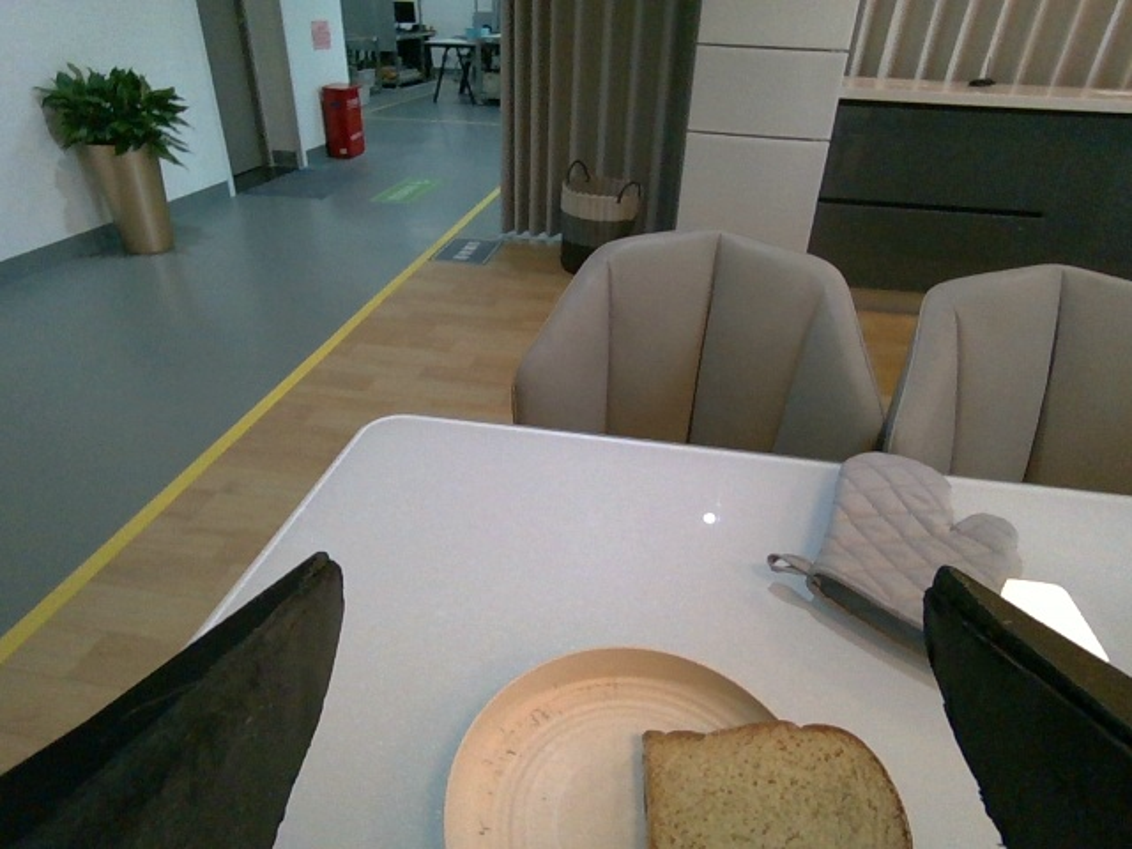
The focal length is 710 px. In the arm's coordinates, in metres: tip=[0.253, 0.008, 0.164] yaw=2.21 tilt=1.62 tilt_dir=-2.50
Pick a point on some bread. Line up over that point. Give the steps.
Bread: at (777, 786)
Where the gripper would land: below the picture
Error right in the picture ~ 0.121 m
Error up in the picture ~ 0.183 m
Picture right, in the arm's axes = (cos(yaw), sin(yaw)) = (cos(2.21), sin(2.21)) = (-0.597, 0.803)
Picture up, in the arm's axes = (-sin(yaw), cos(yaw)) = (-0.803, -0.597)
Move = error right * picture right + error up * picture up = 0.121 * (-0.597, 0.803) + 0.183 * (-0.803, -0.597) = (-0.219, -0.012) m
Target = tip + move = (0.253, 0.008) + (-0.219, -0.012) = (0.034, -0.004) m
Distance to move = sqrt((-0.219)**2 + (-0.012)**2) = 0.219 m
Lined up already (within 0.02 m)? 0.219 >= 0.02, so no
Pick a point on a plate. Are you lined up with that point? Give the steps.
Plate: at (533, 745)
Where the gripper would land: below the picture
Error right in the picture ~ -0.019 m
Error up in the picture ~ 0.232 m
Picture right, in the arm's axes = (cos(yaw), sin(yaw)) = (cos(2.21), sin(2.21)) = (-0.597, 0.803)
Picture up, in the arm's axes = (-sin(yaw), cos(yaw)) = (-0.803, -0.597)
Move = error right * picture right + error up * picture up = -0.019 * (-0.597, 0.803) + 0.232 * (-0.803, -0.597) = (-0.175, -0.154) m
Target = tip + move = (0.253, 0.008) + (-0.175, -0.154) = (0.078, -0.146) m
Distance to move = sqrt((-0.175)**2 + (-0.154)**2) = 0.233 m
Lined up (within 0.02 m)? 0.233 >= 0.02, so no
